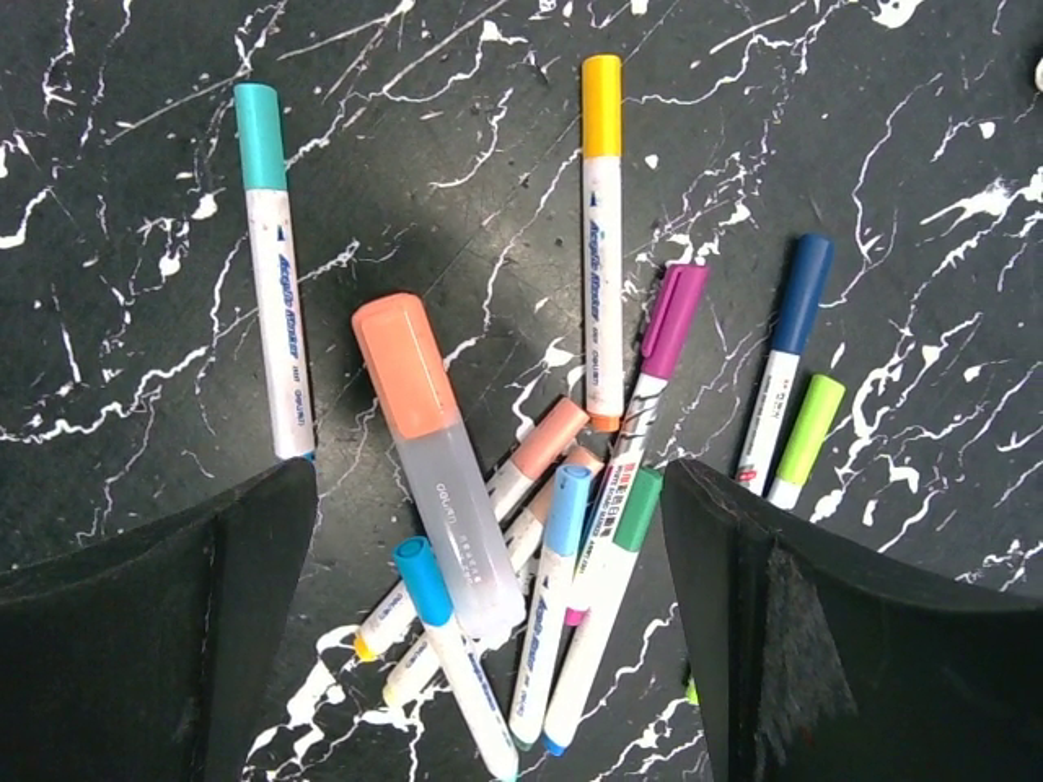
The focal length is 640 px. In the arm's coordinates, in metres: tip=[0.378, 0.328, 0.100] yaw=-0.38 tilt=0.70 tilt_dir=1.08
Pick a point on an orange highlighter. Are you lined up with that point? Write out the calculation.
Orange highlighter: pixel (432, 458)
Spot straight below the gripper: (474, 401)
Gap right in the image ≈ -0.014 m
Gap up in the image ≈ -0.014 m
Image right, in the arm's axes = (cos(yaw), sin(yaw)) = (cos(-0.38), sin(-0.38)) = (0.929, -0.371)
Image up, in the arm's axes = (-sin(yaw), cos(yaw)) = (0.371, 0.929)
Move = gap right × image right + gap up × image up = -0.014 × (0.929, -0.371) + (-0.014) × (0.371, 0.929) = (-0.018, -0.008) m
Target = tip + move = (0.378, 0.328) + (-0.018, -0.008) = (0.360, 0.320) m
Distance to move = √((-0.018)² + (-0.008)²) = 0.01970 m
Lined up (within 0.02 m)? 0.01970 < 0.02, so yes
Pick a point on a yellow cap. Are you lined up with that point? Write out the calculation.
Yellow cap: pixel (603, 101)
Spot straight below the gripper: (474, 401)
Gap right in the image ≈ 0.041 m
Gap up in the image ≈ 0.098 m
Image right, in the arm's axes = (cos(yaw), sin(yaw)) = (cos(-0.38), sin(-0.38)) = (0.929, -0.371)
Image up, in the arm's axes = (-sin(yaw), cos(yaw)) = (0.371, 0.929)
Move = gap right × image right + gap up × image up = 0.041 × (0.929, -0.371) + 0.098 × (0.371, 0.929) = (0.074, 0.076) m
Target = tip + move = (0.378, 0.328) + (0.074, 0.076) = (0.452, 0.404) m
Distance to move = √(0.074² + 0.076²) = 0.106 m
Lined up (within 0.02 m)? 0.106 ≥ 0.02, so no
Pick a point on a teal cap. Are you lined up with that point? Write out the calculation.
Teal cap: pixel (256, 123)
Spot straight below the gripper: (474, 401)
Gap right in the image ≈ -0.064 m
Gap up in the image ≈ 0.088 m
Image right, in the arm's axes = (cos(yaw), sin(yaw)) = (cos(-0.38), sin(-0.38)) = (0.929, -0.371)
Image up, in the arm's axes = (-sin(yaw), cos(yaw)) = (0.371, 0.929)
Move = gap right × image right + gap up × image up = -0.064 × (0.929, -0.371) + 0.088 × (0.371, 0.929) = (-0.027, 0.105) m
Target = tip + move = (0.378, 0.328) + (-0.027, 0.105) = (0.351, 0.433) m
Distance to move = √((-0.027)² + 0.105²) = 0.108 m
Lined up (within 0.02 m)? 0.108 ≥ 0.02, so no
